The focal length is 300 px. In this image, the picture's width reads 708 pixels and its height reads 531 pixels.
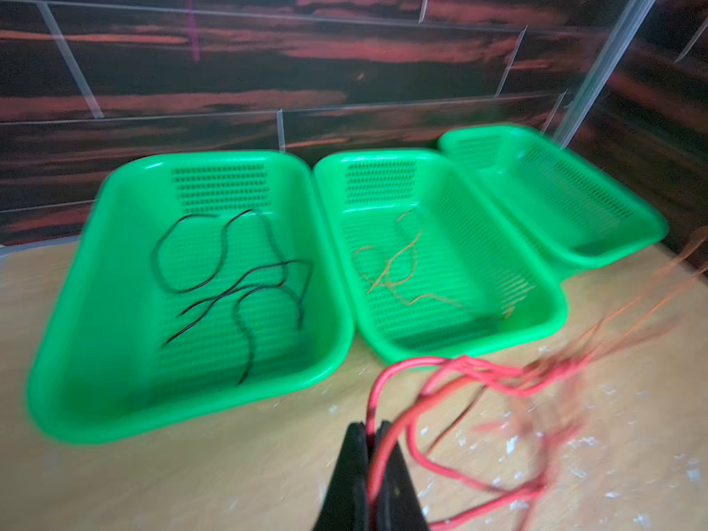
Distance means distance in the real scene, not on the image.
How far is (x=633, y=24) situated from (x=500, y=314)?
0.669 m

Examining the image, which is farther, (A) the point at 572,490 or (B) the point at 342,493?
(A) the point at 572,490

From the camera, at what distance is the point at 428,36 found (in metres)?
0.479

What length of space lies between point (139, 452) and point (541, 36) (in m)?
0.857

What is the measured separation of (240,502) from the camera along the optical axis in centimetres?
28.6

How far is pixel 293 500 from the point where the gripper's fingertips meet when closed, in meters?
0.262

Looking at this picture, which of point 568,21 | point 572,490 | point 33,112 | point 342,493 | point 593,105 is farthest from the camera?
point 593,105

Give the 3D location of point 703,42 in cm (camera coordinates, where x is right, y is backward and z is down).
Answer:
(64.3, -52.1, -38.5)

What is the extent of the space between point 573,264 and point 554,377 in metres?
0.150

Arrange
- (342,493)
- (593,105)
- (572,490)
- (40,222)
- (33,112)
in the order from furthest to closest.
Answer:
(593,105) > (40,222) > (33,112) > (572,490) > (342,493)

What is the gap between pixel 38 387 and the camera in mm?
246

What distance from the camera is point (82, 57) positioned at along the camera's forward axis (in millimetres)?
363

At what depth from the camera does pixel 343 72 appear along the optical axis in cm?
47.2

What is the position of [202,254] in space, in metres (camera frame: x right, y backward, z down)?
(-0.228, -0.464, -0.015)

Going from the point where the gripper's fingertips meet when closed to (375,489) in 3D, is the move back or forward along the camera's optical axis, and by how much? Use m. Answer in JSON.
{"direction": "back", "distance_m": 0.028}

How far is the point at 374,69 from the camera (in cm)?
48.5

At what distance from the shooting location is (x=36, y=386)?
0.246 metres

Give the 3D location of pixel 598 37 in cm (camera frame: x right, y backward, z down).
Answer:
(52.1, -61.4, -45.4)

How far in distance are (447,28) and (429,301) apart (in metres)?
0.414

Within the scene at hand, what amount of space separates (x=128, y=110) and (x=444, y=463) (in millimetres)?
565

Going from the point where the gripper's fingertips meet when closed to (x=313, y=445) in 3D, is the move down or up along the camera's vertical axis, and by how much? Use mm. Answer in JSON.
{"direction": "down", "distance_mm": 129}

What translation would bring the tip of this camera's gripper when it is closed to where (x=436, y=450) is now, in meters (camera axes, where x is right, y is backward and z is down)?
(0.089, -0.232, 0.141)

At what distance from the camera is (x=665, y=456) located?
13.32 inches

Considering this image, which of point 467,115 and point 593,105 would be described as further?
point 593,105

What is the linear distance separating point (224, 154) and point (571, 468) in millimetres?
606

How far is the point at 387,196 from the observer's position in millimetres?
576

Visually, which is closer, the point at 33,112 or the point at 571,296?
the point at 33,112
